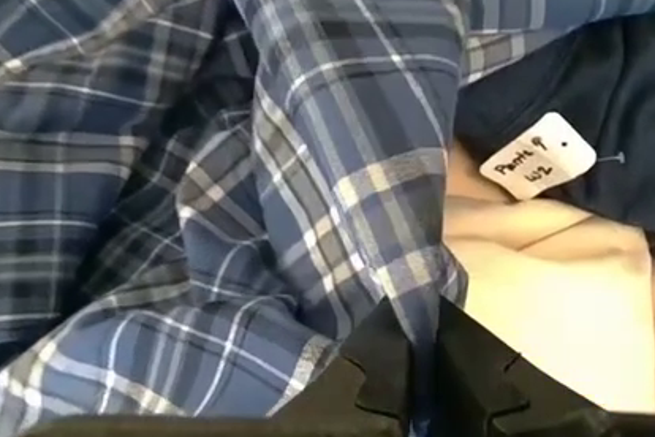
In this image, the depth of the white label is roughly 24.8 centimeters.
In the real world, the longest dimension of the white label is about 4.6 centimeters.
Seen from the camera, the plaid cloth lies at a depth of 23.4 centimeters.
The vector from the plaid cloth at [157, 106] to the white label at [548, 157] has a length of 18.6 centimeters.
